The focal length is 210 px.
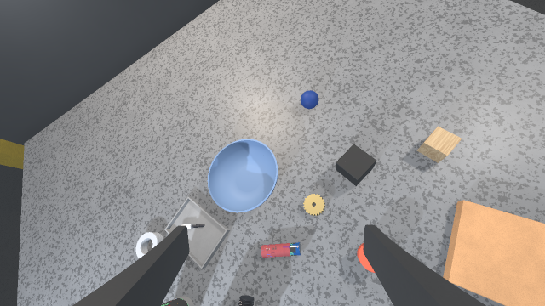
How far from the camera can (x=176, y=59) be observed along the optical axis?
0.688m

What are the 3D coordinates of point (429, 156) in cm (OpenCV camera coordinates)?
(27.5, 0.7, 37.3)

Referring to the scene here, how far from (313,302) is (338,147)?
277mm

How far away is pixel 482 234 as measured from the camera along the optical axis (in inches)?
11.95

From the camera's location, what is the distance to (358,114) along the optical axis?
44.3cm

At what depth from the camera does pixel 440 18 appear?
468 millimetres

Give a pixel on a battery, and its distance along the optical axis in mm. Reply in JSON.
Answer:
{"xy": [281, 250], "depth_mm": 373}

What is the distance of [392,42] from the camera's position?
0.481 metres

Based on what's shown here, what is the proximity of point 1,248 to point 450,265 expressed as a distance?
100.69 inches

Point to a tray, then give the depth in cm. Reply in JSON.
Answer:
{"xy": [201, 235], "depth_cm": 44.5}

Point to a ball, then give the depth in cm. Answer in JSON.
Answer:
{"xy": [309, 99], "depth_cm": 44.8}

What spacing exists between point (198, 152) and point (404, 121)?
45.7 cm

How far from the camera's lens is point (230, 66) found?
60.4 cm

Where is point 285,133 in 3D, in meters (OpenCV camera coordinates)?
(0.030, -0.045, 0.477)

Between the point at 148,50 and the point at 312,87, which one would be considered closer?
the point at 312,87

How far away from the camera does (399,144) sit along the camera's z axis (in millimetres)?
399

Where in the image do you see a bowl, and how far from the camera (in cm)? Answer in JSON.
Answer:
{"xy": [243, 176], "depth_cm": 46.5}

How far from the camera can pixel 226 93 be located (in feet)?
1.879

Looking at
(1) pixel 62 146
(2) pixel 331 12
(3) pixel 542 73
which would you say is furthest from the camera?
(1) pixel 62 146

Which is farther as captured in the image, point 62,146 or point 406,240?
point 62,146

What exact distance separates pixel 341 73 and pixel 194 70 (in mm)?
429

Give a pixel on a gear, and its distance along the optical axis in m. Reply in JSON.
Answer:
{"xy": [312, 201], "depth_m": 0.393}

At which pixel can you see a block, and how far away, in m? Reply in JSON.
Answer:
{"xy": [355, 164], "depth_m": 0.363}
